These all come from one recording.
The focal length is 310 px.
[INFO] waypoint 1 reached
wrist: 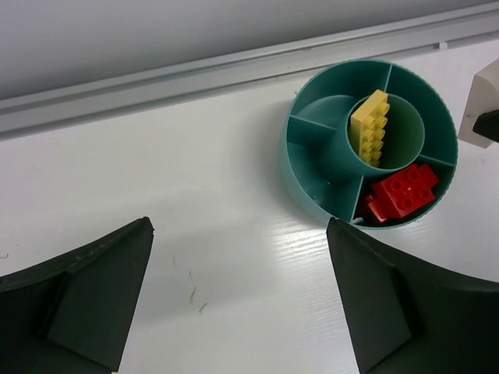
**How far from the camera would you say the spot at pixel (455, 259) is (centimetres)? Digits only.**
33.4

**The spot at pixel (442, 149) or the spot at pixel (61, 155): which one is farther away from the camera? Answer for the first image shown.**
spot at pixel (61, 155)

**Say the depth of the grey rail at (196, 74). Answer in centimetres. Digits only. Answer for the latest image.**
37.8

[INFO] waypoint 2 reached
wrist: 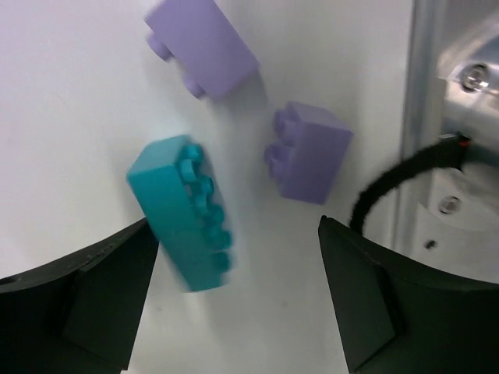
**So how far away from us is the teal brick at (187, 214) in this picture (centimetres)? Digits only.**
11.4

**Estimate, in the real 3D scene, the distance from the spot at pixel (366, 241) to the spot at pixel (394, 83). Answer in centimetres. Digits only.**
7.2

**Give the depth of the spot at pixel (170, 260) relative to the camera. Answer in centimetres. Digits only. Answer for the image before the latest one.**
32.8

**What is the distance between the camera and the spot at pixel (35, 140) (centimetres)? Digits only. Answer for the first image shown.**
34.2

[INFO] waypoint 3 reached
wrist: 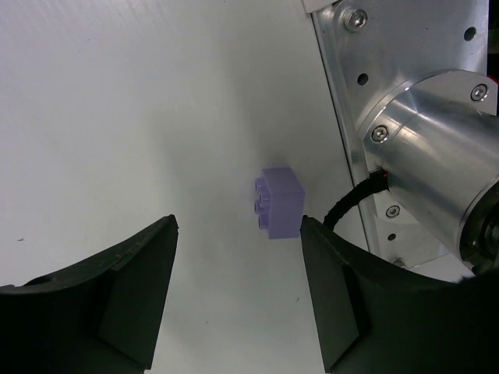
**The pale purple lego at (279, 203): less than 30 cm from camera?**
yes

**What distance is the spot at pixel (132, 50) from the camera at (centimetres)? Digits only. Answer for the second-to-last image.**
11.7

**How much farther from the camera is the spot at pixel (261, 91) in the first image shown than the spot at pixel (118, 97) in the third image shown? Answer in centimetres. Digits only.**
20.3

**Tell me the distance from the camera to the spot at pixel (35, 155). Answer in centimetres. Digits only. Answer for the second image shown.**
13.3

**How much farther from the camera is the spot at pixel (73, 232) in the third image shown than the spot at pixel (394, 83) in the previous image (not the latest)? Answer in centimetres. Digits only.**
6.2

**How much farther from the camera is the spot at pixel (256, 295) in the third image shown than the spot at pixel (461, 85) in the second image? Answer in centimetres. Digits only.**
12.8

